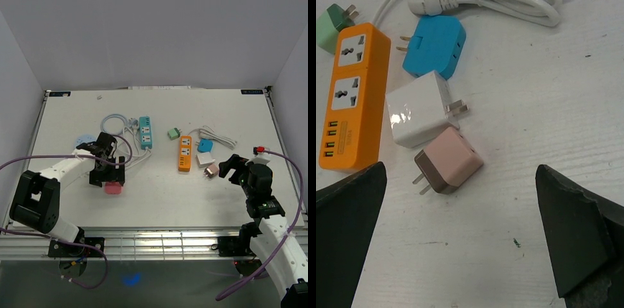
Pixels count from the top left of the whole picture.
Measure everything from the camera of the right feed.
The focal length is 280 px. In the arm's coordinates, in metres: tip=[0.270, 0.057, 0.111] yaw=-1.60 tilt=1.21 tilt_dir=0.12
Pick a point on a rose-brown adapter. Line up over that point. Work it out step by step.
Rose-brown adapter: at (451, 161)
Going straight down, the gripper lands at: (507, 190)
Offset right in the image ≈ -0.039 m
Offset up in the image ≈ 0.023 m
Image right, in the arm's axes = (cos(yaw), sin(yaw)) = (cos(-1.60), sin(-1.60)) = (-0.029, -1.000)
Image up, in the arm's axes = (-sin(yaw), cos(yaw)) = (1.000, -0.029)
Move = offset right · image right + offset up · image up = -0.039 · (-0.029, -1.000) + 0.023 · (1.000, -0.029) = (0.024, 0.038) m
Goal = tip + move = (0.270, 0.057) + (0.024, 0.038) = (0.294, 0.095) m
Distance to move = √(0.024² + 0.038²) = 0.045 m
Already lined up (within 0.02 m)? 0.045 ≥ 0.02, so no
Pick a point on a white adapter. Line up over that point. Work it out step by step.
White adapter: at (418, 117)
Going straight down, the gripper lands at: (507, 190)
Offset right in the image ≈ -0.072 m
Offset up in the image ≈ 0.065 m
Image right, in the arm's axes = (cos(yaw), sin(yaw)) = (cos(-1.60), sin(-1.60)) = (-0.029, -1.000)
Image up, in the arm's axes = (-sin(yaw), cos(yaw)) = (1.000, -0.029)
Move = offset right · image right + offset up · image up = -0.072 · (-0.029, -1.000) + 0.065 · (1.000, -0.029) = (0.067, 0.070) m
Goal = tip + move = (0.270, 0.057) + (0.067, 0.070) = (0.337, 0.127) m
Distance to move = √(0.067² + 0.070²) = 0.097 m
Already lined up (within 0.02 m)? 0.097 ≥ 0.02, so no
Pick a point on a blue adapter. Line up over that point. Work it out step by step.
Blue adapter: at (434, 45)
Going straight down, the gripper lands at: (507, 190)
Offset right in the image ≈ -0.063 m
Offset up in the image ≈ 0.143 m
Image right, in the arm's axes = (cos(yaw), sin(yaw)) = (cos(-1.60), sin(-1.60)) = (-0.029, -1.000)
Image up, in the arm's axes = (-sin(yaw), cos(yaw)) = (1.000, -0.029)
Move = offset right · image right + offset up · image up = -0.063 · (-0.029, -1.000) + 0.143 · (1.000, -0.029) = (0.145, 0.059) m
Goal = tip + move = (0.270, 0.057) + (0.145, 0.059) = (0.415, 0.116) m
Distance to move = √(0.145² + 0.059²) = 0.157 m
Already lined up (within 0.02 m)? 0.157 ≥ 0.02, so no
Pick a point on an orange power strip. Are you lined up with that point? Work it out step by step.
Orange power strip: at (355, 95)
Going straight down, the gripper lands at: (507, 190)
Offset right in the image ≈ -0.144 m
Offset up in the image ≈ 0.097 m
Image right, in the arm's axes = (cos(yaw), sin(yaw)) = (cos(-1.60), sin(-1.60)) = (-0.029, -1.000)
Image up, in the arm's axes = (-sin(yaw), cos(yaw)) = (1.000, -0.029)
Move = offset right · image right + offset up · image up = -0.144 · (-0.029, -1.000) + 0.097 · (1.000, -0.029) = (0.101, 0.141) m
Goal = tip + move = (0.270, 0.057) + (0.101, 0.141) = (0.371, 0.198) m
Distance to move = √(0.101² + 0.141²) = 0.173 m
Lined up (within 0.02 m)? 0.173 ≥ 0.02, so no
